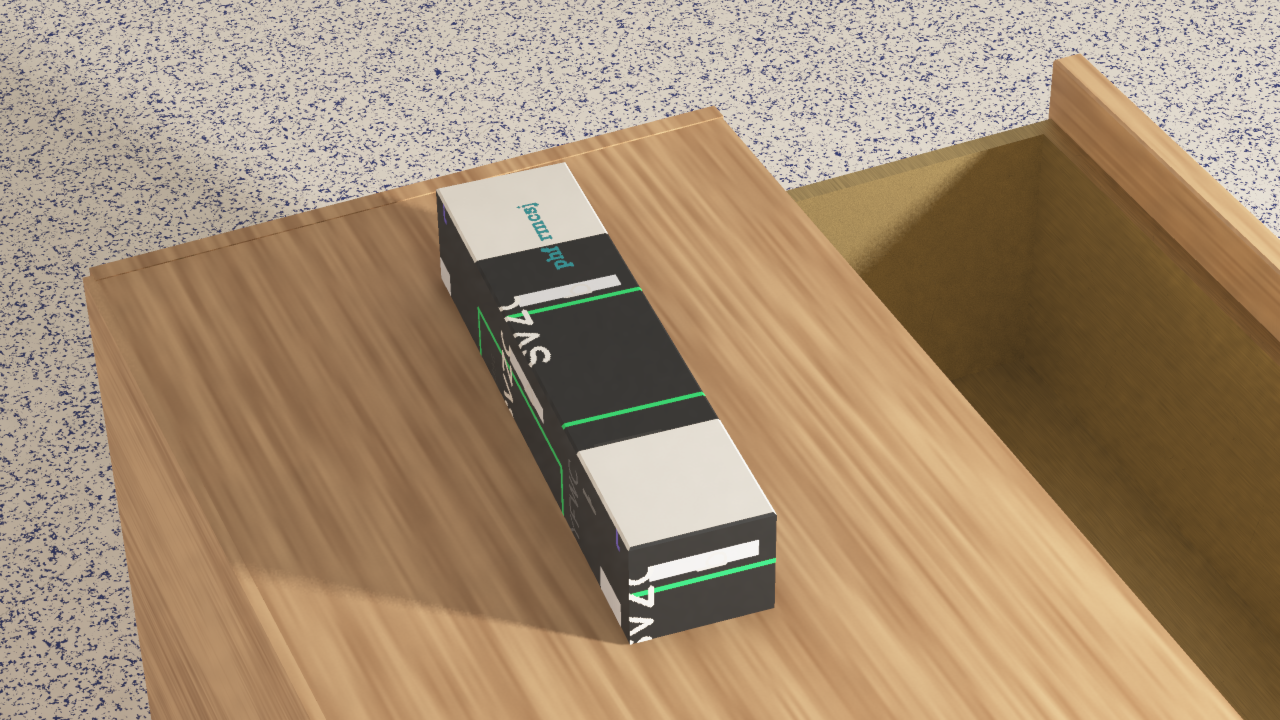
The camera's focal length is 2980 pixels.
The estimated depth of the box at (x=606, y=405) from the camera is 35.1 inches.
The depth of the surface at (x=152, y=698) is 44.2 inches.
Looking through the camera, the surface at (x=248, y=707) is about 36.7 inches away.
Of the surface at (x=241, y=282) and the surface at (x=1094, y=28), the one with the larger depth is the surface at (x=1094, y=28).
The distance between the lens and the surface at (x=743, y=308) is 39.1 inches.
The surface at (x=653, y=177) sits 41.5 inches from the camera.
